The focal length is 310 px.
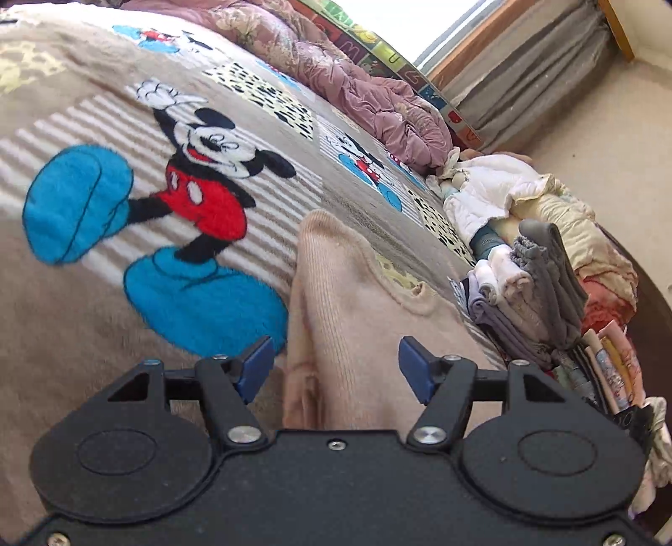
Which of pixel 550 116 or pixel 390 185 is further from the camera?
pixel 550 116

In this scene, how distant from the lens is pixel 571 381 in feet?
1.573

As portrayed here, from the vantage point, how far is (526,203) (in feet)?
2.902

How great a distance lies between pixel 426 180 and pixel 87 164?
133.6 centimetres

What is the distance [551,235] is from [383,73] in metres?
1.350

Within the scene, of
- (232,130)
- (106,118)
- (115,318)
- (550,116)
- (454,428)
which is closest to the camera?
(454,428)

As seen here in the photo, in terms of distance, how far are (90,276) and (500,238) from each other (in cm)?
103.4

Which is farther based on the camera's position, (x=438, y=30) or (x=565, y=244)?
(x=438, y=30)

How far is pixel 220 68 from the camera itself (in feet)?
1.838

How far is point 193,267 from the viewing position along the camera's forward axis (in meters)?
0.191

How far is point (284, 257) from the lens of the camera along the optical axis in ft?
0.882

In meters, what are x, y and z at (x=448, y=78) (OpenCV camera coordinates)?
(0.632, -1.095, 1.466)

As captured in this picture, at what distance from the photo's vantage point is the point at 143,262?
16.4 centimetres

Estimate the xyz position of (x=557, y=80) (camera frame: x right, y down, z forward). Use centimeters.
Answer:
(137.8, -119.4, 132.4)

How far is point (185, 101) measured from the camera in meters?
0.342

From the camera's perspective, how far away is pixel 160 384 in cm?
7.0

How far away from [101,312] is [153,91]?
328 mm

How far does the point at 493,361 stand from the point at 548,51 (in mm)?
1944

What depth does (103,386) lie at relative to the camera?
0.104m

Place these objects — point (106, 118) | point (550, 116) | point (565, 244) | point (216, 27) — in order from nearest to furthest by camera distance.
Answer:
point (106, 118), point (565, 244), point (216, 27), point (550, 116)

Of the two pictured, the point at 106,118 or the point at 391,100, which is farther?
the point at 391,100

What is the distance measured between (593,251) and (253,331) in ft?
2.901

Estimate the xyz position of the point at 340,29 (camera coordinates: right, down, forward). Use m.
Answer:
(0.014, -1.213, 1.231)
